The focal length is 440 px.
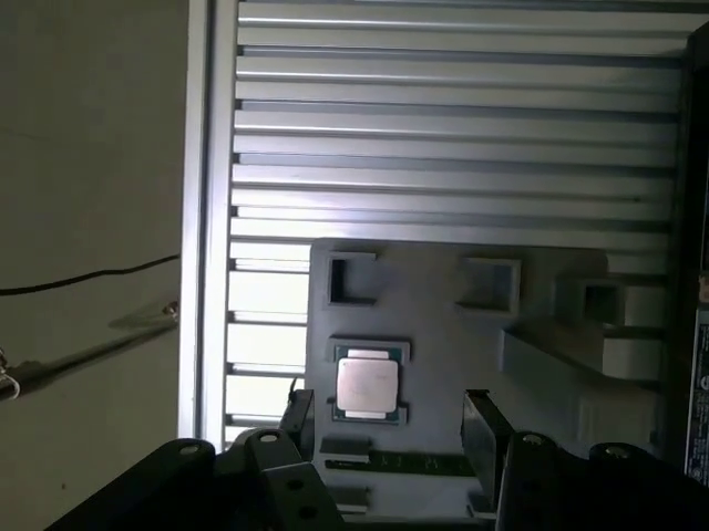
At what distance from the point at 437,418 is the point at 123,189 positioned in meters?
1.12

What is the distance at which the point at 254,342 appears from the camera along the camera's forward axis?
331mm

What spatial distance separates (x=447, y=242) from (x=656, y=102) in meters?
0.18

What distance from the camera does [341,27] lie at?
0.32 m

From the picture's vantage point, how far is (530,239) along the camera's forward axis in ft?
1.05

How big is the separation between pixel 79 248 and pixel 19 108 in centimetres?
40.1

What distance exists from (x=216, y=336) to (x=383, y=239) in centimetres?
14.6

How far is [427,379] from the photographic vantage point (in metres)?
0.32

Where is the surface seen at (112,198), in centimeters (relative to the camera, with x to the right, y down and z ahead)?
(-64.6, -19.2, 115.4)

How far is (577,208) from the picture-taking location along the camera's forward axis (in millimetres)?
320

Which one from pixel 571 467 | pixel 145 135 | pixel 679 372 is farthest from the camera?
pixel 145 135

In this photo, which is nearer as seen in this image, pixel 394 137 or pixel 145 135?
pixel 394 137

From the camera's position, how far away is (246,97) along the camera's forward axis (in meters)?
0.33

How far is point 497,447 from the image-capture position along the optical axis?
0.11 metres

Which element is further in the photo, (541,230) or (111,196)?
(111,196)

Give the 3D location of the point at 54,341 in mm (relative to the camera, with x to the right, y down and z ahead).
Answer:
(-821, 193, 1183)

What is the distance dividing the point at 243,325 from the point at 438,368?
149mm

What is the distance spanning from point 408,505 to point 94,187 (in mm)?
1176

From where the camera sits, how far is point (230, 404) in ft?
1.09

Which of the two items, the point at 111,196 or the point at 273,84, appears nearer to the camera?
the point at 273,84

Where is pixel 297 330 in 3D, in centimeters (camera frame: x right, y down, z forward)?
(-4.4, 4.5, 33.0)

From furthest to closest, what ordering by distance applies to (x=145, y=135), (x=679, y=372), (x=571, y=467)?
(x=145, y=135), (x=679, y=372), (x=571, y=467)

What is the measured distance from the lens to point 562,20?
315 mm
